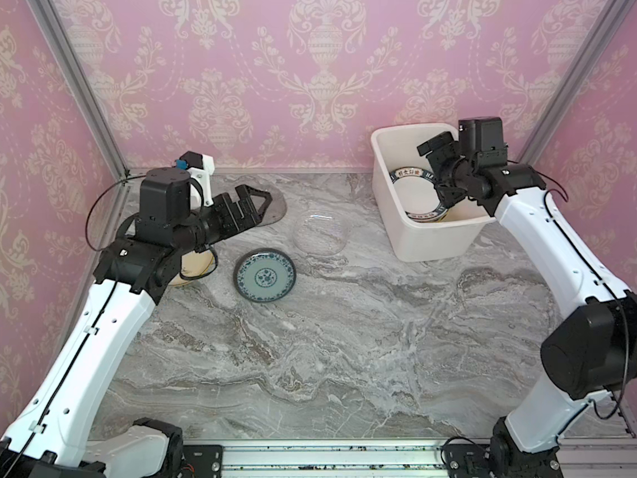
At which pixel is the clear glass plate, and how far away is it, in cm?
(319, 235), 109.2 cm
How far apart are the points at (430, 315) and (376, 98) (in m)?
0.555
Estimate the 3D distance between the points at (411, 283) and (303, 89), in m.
0.553
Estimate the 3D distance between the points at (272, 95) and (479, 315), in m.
0.732
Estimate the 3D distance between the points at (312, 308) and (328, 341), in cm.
8.6
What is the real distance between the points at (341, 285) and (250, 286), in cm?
21.7
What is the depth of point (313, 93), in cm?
106.7
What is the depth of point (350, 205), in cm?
116.3
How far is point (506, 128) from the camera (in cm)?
116.1
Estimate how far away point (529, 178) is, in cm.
59.5
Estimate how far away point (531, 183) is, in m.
0.589
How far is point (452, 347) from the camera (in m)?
0.899
